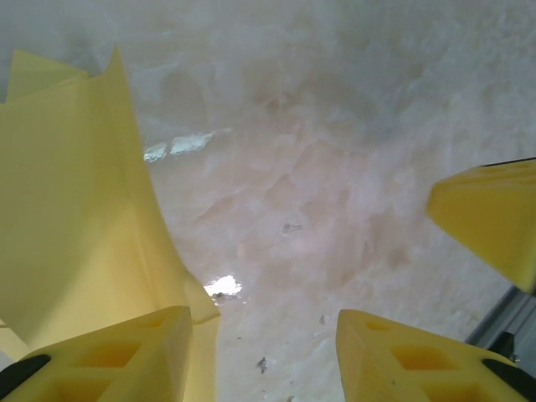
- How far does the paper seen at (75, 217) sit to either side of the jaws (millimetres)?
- Best guess: 71 mm to the left.
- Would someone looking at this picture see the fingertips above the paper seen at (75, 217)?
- No.
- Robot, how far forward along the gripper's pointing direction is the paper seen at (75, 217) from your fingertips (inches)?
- 1.5 in along the approach axis.
